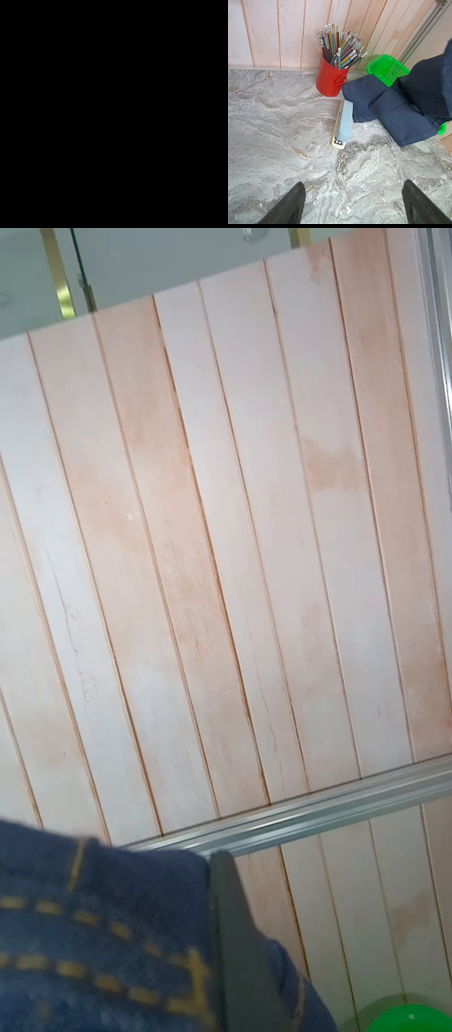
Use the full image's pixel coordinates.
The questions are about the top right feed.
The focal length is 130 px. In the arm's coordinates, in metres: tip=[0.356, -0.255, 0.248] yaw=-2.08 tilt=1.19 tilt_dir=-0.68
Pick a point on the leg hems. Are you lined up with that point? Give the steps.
Leg hems: pixel (400, 124)
Spot straight below the gripper: (311, 210)
Offset right in the picture ≈ 0.230 m
Offset up in the picture ≈ 0.213 m
Picture right, in the arm's axes = (cos(yaw), sin(yaw)) = (cos(-2.08), sin(-2.08)) = (-0.487, -0.873)
Picture up, in the arm's axes = (-sin(yaw), cos(yaw)) = (0.873, -0.487)
Move = offset right × picture right + offset up × picture up = 0.230 × (-0.487, -0.873) + 0.213 × (0.873, -0.487) = (0.074, -0.305) m
Target = tip + move = (0.356, -0.255) + (0.074, -0.305) = (0.430, -0.560) m
Length of the move = √(0.074² + (-0.305)²) = 0.314 m
Lined up (within 0.02 m)? 0.314 ≥ 0.02, so no
